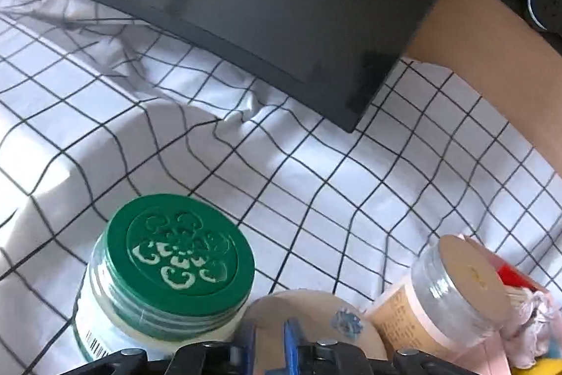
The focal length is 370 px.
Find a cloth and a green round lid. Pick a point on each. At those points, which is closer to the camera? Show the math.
Cloth: pixel (25, 109), depth ≈ 21.4 cm
Green round lid: pixel (171, 248), depth ≈ 12.9 cm
Depths: 12.9 < 21.4
Answer: green round lid
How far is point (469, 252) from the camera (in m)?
0.217
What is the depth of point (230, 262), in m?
0.137
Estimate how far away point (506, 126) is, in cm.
36.9
